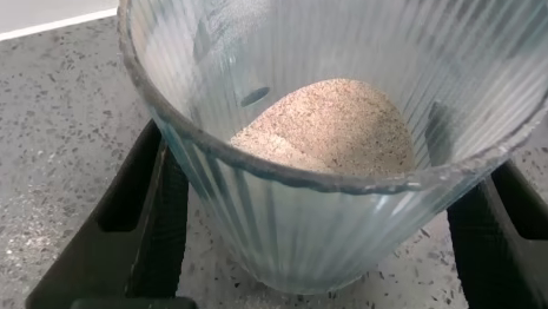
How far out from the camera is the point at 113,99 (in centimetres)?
20.2

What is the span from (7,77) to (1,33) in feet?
0.119

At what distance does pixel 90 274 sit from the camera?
70mm

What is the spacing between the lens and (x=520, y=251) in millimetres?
75

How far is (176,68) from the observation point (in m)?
0.101

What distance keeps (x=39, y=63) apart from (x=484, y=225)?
232 millimetres

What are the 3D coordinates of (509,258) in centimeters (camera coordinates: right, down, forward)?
(4.7, 2.1, 7.6)

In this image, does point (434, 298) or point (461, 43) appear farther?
point (434, 298)

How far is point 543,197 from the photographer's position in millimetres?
178

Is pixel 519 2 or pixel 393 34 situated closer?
pixel 519 2

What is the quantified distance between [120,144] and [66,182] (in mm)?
29

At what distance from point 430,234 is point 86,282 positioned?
0.469 ft

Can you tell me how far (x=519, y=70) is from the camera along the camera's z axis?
0.271 ft

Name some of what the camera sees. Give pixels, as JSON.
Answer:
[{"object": "cup", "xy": [339, 98]}]

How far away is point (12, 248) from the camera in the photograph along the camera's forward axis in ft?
0.532

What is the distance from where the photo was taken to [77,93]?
204 mm

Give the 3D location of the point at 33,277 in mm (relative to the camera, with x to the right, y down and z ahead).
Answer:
(-97, 49, 157)
